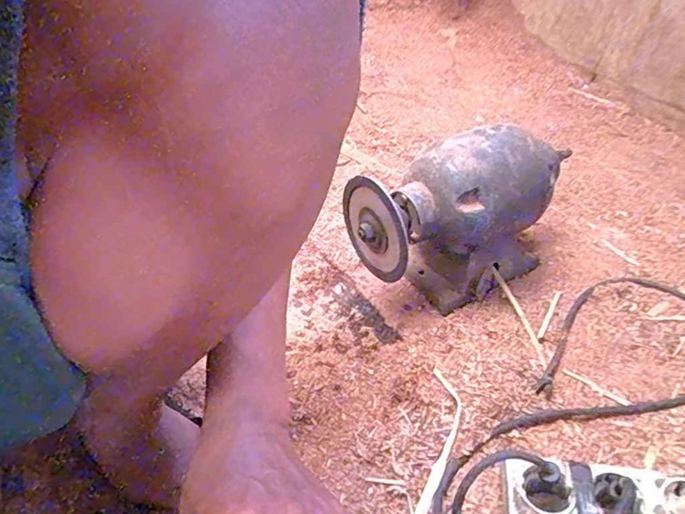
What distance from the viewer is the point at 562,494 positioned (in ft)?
1.347

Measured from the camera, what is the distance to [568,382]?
556mm

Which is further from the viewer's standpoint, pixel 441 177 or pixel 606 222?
pixel 606 222

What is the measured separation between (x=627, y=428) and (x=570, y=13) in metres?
1.316

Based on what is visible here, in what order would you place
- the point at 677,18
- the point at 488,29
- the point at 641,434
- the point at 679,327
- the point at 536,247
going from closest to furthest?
the point at 641,434, the point at 679,327, the point at 536,247, the point at 677,18, the point at 488,29

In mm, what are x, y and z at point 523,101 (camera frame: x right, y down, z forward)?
(464, -398, 1273)

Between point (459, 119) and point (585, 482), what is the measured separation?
848mm

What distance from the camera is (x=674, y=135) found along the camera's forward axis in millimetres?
1048

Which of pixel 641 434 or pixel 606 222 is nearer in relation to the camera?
pixel 641 434

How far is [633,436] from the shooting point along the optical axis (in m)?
0.503

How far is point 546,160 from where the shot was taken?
60.3cm

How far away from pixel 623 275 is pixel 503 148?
11.26 inches

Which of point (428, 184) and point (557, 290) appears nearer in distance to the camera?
point (428, 184)

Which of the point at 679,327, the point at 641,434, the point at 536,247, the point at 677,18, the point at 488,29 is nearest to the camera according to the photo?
the point at 641,434

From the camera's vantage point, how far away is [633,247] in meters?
0.758

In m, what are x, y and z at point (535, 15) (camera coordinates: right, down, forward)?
(0.628, -0.788, 1.620)

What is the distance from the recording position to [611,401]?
531 millimetres

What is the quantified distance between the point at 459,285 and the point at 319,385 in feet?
0.732

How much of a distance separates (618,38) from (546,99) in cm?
22.4

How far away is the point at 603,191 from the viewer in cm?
88.2

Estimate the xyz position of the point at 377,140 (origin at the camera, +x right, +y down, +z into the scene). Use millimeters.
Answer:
(70, -234, 993)

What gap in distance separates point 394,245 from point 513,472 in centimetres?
24.2

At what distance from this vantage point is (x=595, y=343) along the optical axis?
60.5 cm
